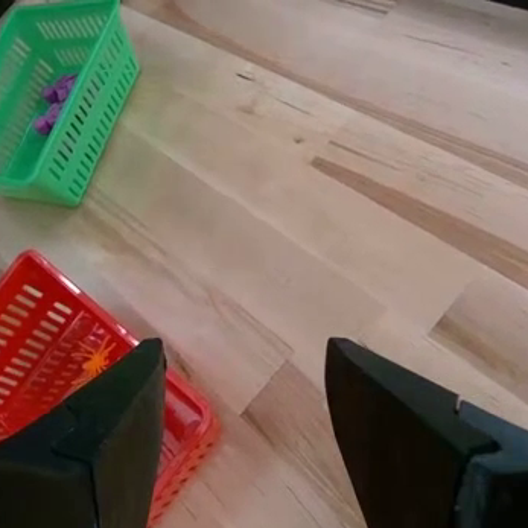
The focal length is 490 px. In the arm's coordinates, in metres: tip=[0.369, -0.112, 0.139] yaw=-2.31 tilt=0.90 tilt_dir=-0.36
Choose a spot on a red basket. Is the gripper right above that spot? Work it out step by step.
Red basket: pixel (38, 341)
Where the gripper would land: (361, 439)
Gap right in the image: about -0.183 m
Gap up in the image: about 0.064 m
Image right, in the arm's axes = (cos(yaw), sin(yaw)) = (cos(-2.31), sin(-2.31)) = (-0.674, -0.739)
Image up, in the arm's axes = (-sin(yaw), cos(yaw)) = (0.739, -0.674)
Move = gap right * image right + gap up * image up = -0.183 * (-0.674, -0.739) + 0.064 * (0.739, -0.674) = (0.171, 0.092) m
New position = tip + move = (0.369, -0.112) + (0.171, 0.092) = (0.540, -0.020) m
Length of the move = sqrt(0.171^2 + 0.092^2) = 0.194 m
Lined up (within 0.02 m)? 0.194 >= 0.02, so no
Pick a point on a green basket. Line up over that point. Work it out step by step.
Green basket: pixel (60, 38)
Where the gripper would land: (361, 439)
Gap right in the image: about -0.179 m
Gap up in the image: about 0.299 m
Image right, in the arm's axes = (cos(yaw), sin(yaw)) = (cos(-2.31), sin(-2.31)) = (-0.674, -0.739)
Image up, in the arm's axes = (-sin(yaw), cos(yaw)) = (0.739, -0.674)
Move = gap right * image right + gap up * image up = -0.179 * (-0.674, -0.739) + 0.299 * (0.739, -0.674) = (0.342, -0.069) m
New position = tip + move = (0.369, -0.112) + (0.342, -0.069) = (0.711, -0.181) m
Length of the move = sqrt(0.342^2 + (-0.069)^2) = 0.349 m
Lined up before moving (within 0.02 m)? 0.349 >= 0.02, so no
